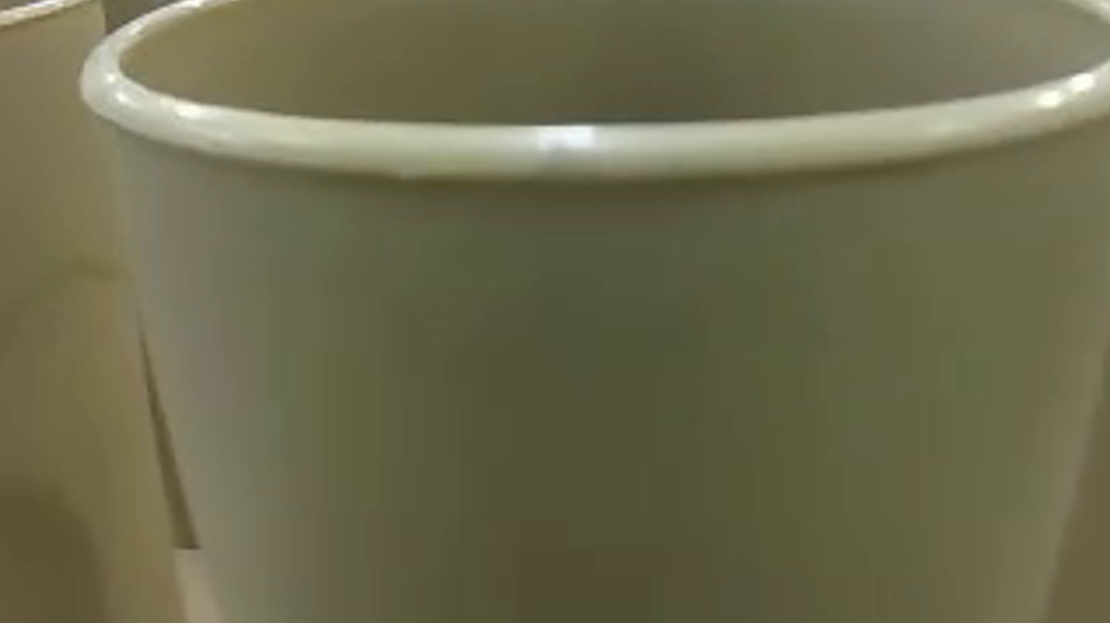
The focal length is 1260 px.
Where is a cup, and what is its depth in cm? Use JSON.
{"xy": [604, 292], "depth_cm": 6.2}
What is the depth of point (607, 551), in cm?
6.8
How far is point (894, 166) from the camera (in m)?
0.060
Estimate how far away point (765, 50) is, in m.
0.120
